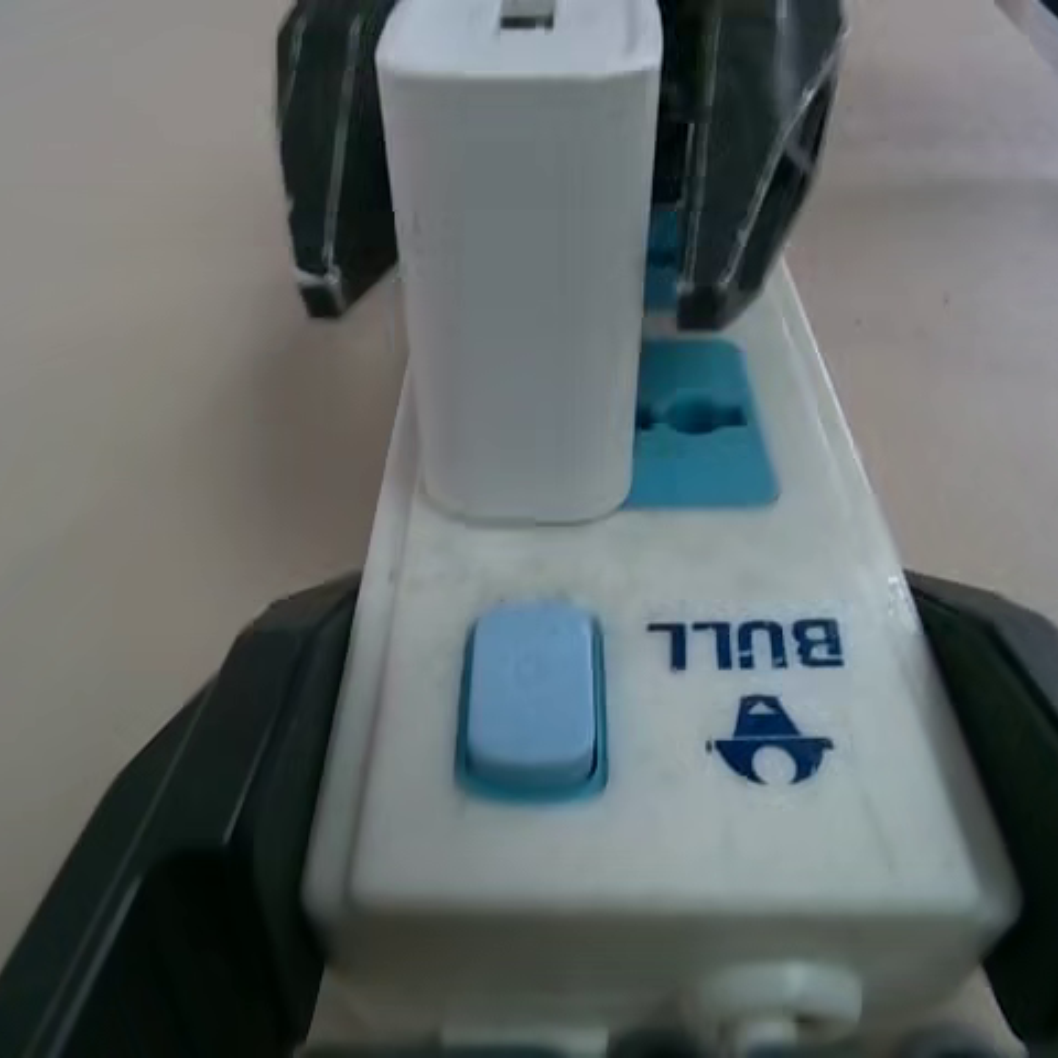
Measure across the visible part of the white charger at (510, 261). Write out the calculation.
True size: about 2.2 cm
Opposite edges: (400, 261), (644, 261)
Size in the image = 644 - 400 = 244 px
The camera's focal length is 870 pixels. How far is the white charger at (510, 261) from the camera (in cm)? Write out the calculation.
Distance = focal length * true size / size in the image = 870 * 2.2 / 244 = 7.8 cm
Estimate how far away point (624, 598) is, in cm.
8.7
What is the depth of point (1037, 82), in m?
0.253
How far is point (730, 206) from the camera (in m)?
0.075
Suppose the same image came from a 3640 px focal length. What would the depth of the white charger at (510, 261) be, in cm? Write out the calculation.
Distance = focal length * true size / size in the image = 3640 * 2.2 / 244 = 32.8 cm
